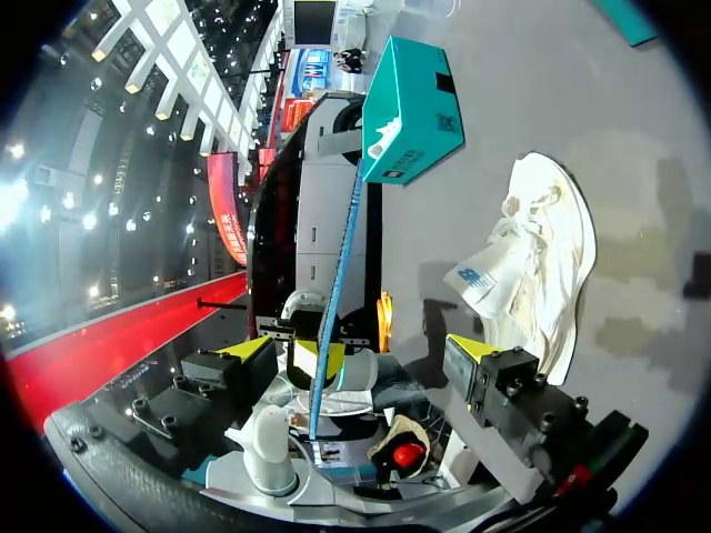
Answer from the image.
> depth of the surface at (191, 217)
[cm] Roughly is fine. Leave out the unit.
513
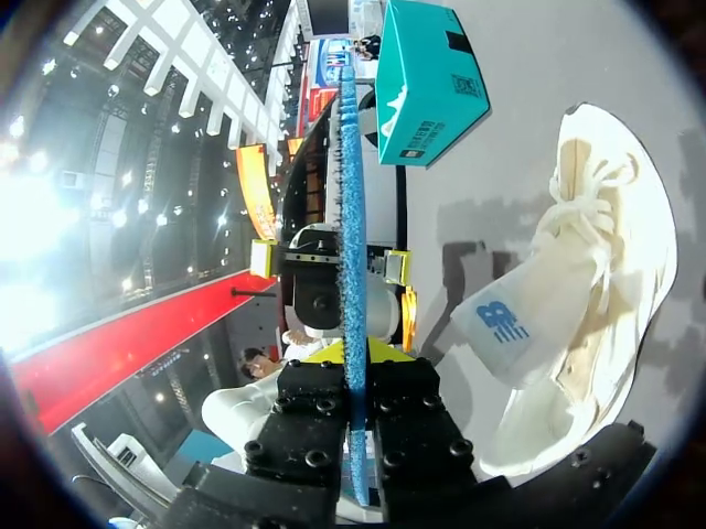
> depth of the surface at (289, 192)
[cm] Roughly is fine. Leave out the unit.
247
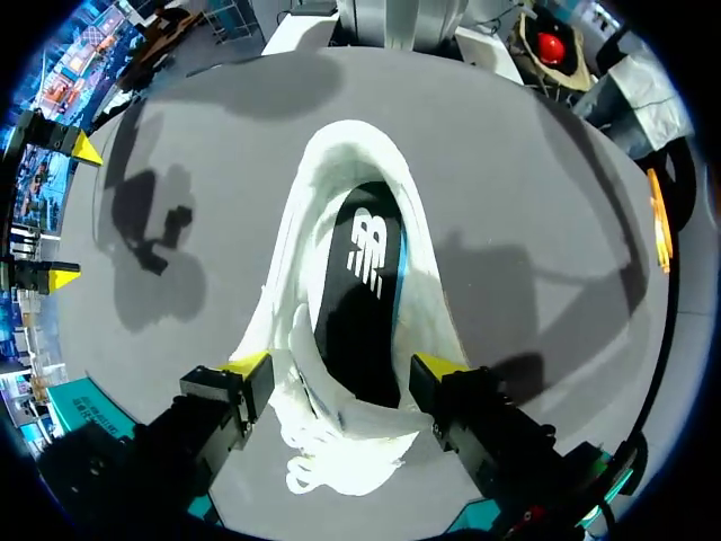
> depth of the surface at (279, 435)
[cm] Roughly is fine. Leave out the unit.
20
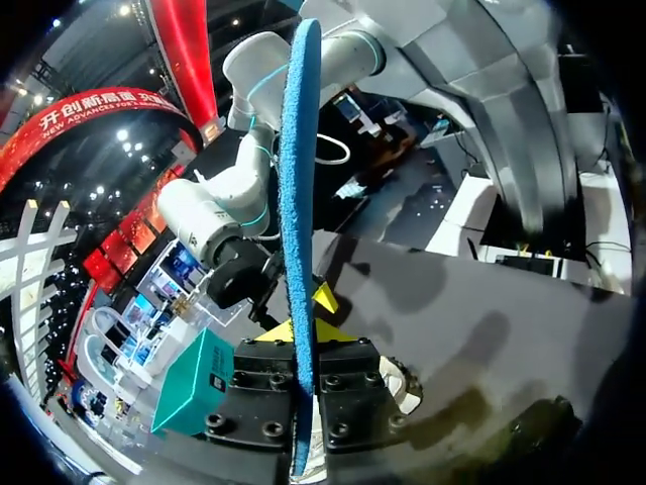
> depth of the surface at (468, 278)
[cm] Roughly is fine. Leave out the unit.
30
